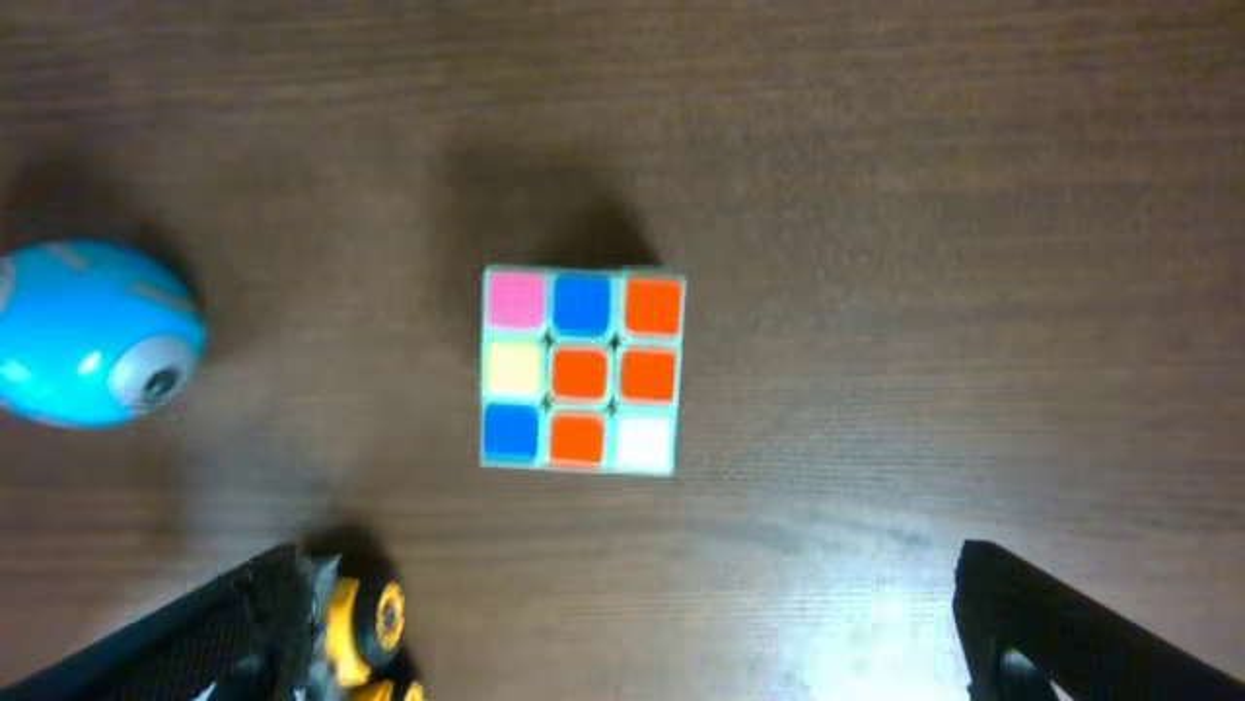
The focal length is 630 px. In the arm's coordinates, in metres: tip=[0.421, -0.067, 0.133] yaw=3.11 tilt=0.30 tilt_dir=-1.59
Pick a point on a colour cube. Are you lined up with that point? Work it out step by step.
Colour cube: pixel (580, 353)
Spot straight below the gripper: (618, 434)
Error right in the image ~ -0.011 m
Error up in the image ~ 0.023 m
Image right, in the arm's axes = (cos(yaw), sin(yaw)) = (cos(3.11), sin(3.11)) = (-1.000, 0.032)
Image up, in the arm's axes = (-sin(yaw), cos(yaw)) = (-0.032, -1.000)
Move = error right * image right + error up * image up = -0.011 * (-1.000, 0.032) + 0.023 * (-0.032, -1.000) = (0.010, -0.023) m
Goal = tip + move = (0.421, -0.067) + (0.010, -0.023) = (0.431, -0.090) m
Distance to move = sqrt(0.010**2 + (-0.023)**2) = 0.025 m
Lined up (within 0.02 m)? 0.025 >= 0.02, so no
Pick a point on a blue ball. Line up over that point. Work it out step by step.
Blue ball: pixel (102, 322)
Spot straight below the gripper: (618, 434)
Error right in the image ~ -0.153 m
Error up in the image ~ 0.029 m
Image right, in the arm's axes = (cos(yaw), sin(yaw)) = (cos(3.11), sin(3.11)) = (-1.000, 0.032)
Image up, in the arm's axes = (-sin(yaw), cos(yaw)) = (-0.032, -1.000)
Move = error right * image right + error up * image up = -0.153 * (-1.000, 0.032) + 0.029 * (-0.032, -1.000) = (0.152, -0.034) m
Goal = tip + move = (0.421, -0.067) + (0.152, -0.034) = (0.573, -0.101) m
Distance to move = sqrt(0.152**2 + (-0.034)**2) = 0.156 m
Lined up before the move (within 0.02 m)? 0.156 >= 0.02, so no
